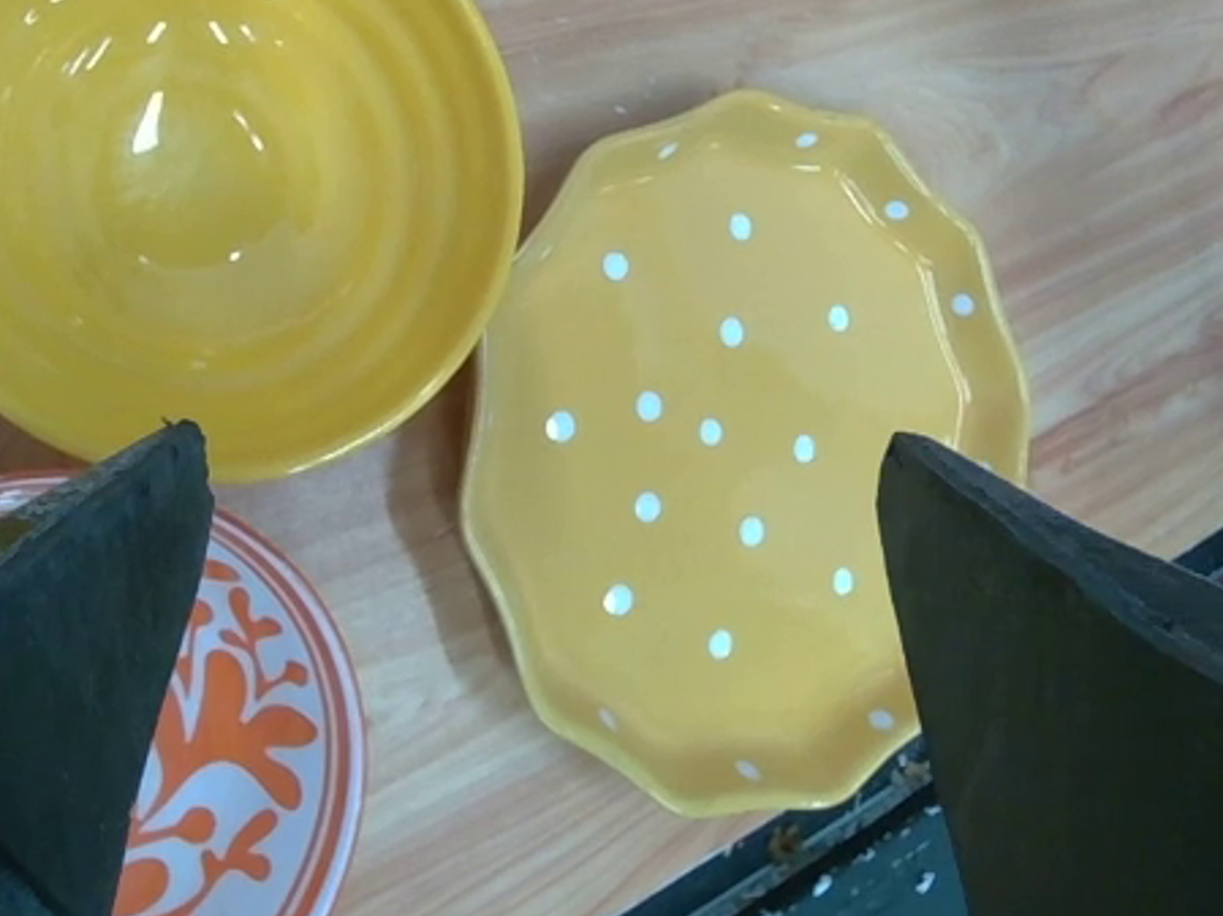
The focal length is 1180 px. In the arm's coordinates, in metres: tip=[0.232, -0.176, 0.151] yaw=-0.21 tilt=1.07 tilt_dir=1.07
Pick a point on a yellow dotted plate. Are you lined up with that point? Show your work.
Yellow dotted plate: at (746, 324)
Where the gripper would land if it went straight down: (324, 447)
Error right in the image ≈ 0.134 m
Error up in the image ≈ 0.036 m
Image right, in the arm's axes = (cos(yaw), sin(yaw)) = (cos(-0.21), sin(-0.21)) = (0.978, -0.208)
Image up, in the arm's axes = (-sin(yaw), cos(yaw)) = (0.208, 0.978)
Move = error right × image right + error up × image up = 0.134 × (0.978, -0.208) + 0.036 × (0.208, 0.978) = (0.139, 0.007) m
New position = tip + move = (0.232, -0.176) + (0.139, 0.007) = (0.371, -0.169) m
Length of the move = √(0.139² + 0.007²) = 0.139 m
Lined up (within 0.02 m)? 0.139 ≥ 0.02, so no
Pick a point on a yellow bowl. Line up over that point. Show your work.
Yellow bowl: at (183, 134)
Where the gripper would land if it went straight down: (324, 447)
Error right in the image ≈ -0.025 m
Error up in the image ≈ 0.065 m
Image right, in the arm's axes = (cos(yaw), sin(yaw)) = (cos(-0.21), sin(-0.21)) = (0.978, -0.208)
Image up, in the arm's axes = (-sin(yaw), cos(yaw)) = (0.208, 0.978)
Move = error right × image right + error up × image up = -0.025 × (0.978, -0.208) + 0.065 × (0.208, 0.978) = (-0.011, 0.069) m
New position = tip + move = (0.232, -0.176) + (-0.011, 0.069) = (0.221, -0.107) m
Length of the move = √((-0.011)² + 0.069²) = 0.070 m
Lined up before moving (within 0.02 m)? 0.070 ≥ 0.02, so no
